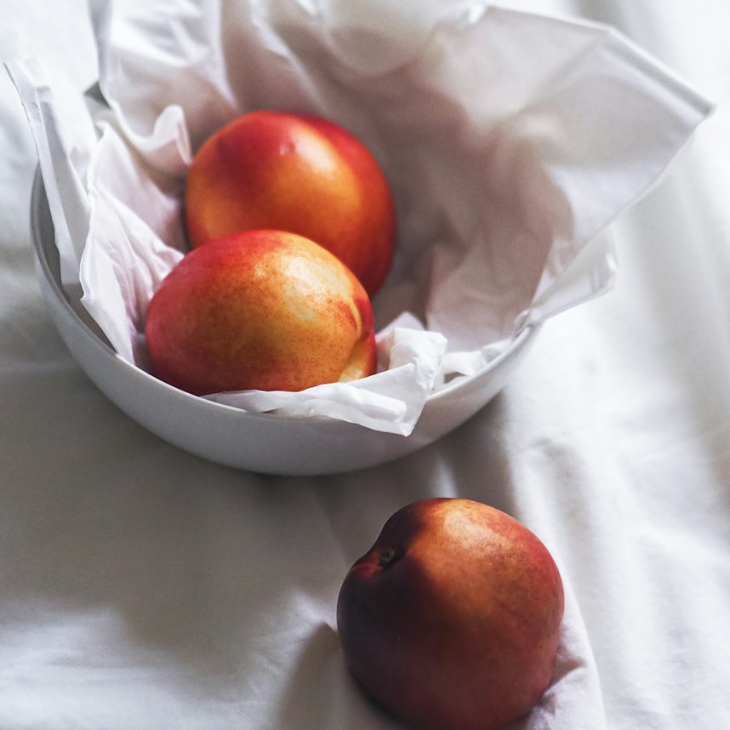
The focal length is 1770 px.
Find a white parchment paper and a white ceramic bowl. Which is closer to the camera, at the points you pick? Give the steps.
White parchment paper: at (377, 72), depth ~ 61.6 cm
White ceramic bowl: at (240, 424), depth ~ 50.0 cm
Depths: 50.0 < 61.6
Closer: white ceramic bowl
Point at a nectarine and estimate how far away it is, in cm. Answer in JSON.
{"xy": [452, 616], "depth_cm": 47.7}
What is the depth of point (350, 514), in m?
0.545
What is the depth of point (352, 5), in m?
0.611
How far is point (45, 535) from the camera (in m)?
0.520
